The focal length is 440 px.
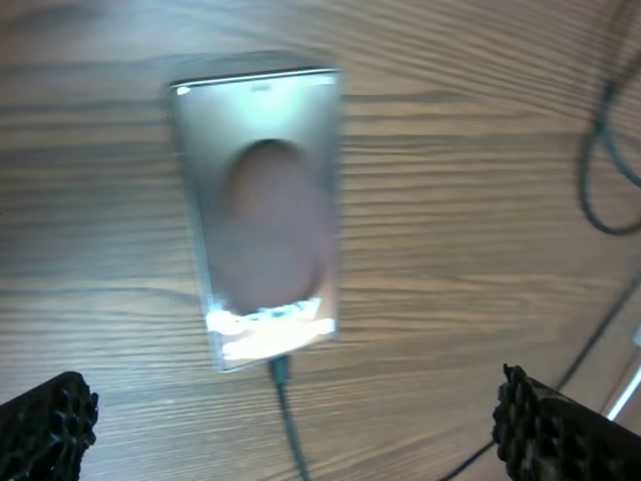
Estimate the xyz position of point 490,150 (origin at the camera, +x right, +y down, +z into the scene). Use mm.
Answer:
(108, -58, 282)

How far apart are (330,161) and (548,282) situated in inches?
9.95

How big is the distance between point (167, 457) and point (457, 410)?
0.851 feet

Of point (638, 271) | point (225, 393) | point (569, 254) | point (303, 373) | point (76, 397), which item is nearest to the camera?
point (76, 397)

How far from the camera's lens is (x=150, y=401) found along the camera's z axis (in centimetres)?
25.0

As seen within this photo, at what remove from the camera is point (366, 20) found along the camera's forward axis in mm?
210

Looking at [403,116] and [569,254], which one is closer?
[403,116]

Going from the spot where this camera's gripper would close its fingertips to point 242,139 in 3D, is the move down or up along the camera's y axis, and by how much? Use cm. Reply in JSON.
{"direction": "up", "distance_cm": 8.0}

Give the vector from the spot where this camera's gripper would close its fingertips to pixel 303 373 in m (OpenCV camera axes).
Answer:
(-0.006, 0.057, 0.200)

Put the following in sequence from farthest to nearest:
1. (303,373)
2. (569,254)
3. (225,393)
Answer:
(569,254), (303,373), (225,393)

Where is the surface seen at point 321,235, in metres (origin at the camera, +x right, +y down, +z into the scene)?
(0.000, -0.003, 0.249)

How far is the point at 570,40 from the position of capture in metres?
0.272

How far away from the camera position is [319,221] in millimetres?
244

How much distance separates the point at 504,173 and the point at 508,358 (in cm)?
19.2

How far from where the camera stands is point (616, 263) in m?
0.410

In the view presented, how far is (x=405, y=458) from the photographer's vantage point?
40.2 cm

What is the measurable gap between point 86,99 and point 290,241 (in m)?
0.120

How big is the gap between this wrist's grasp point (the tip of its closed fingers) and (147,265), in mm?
145

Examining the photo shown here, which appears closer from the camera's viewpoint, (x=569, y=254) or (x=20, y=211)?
(x=20, y=211)

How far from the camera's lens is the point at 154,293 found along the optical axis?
0.727ft

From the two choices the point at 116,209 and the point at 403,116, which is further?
the point at 403,116

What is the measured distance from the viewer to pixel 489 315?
360mm

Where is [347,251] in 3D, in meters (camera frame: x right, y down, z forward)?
(0.016, 0.007, 0.266)

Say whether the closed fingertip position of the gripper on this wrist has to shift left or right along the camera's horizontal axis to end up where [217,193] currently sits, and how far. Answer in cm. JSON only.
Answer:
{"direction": "left", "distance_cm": 4.5}

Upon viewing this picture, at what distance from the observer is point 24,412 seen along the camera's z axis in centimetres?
7.2

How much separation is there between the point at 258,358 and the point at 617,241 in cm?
33.7

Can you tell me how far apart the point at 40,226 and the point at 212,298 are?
88 millimetres
